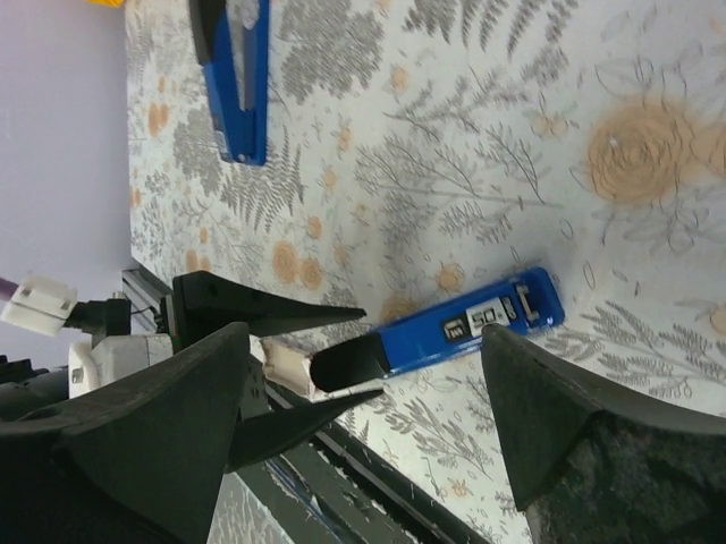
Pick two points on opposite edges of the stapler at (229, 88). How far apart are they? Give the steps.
True span ~ 11.4 cm
Edge pixels: (229, 22), (229, 161)
Apparent span = 161 - 22 = 139 px
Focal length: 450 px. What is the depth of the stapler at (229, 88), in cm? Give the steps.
Distance = focal length * true span / apparent span = 450 * 11.4 / 139 = 36.9 cm
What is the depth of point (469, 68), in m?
0.247
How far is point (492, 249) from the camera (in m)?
0.249
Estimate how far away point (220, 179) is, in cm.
48.0
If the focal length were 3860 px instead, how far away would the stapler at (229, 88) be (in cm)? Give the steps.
Distance = focal length * true span / apparent span = 3860 * 11.4 / 139 = 316.6 cm
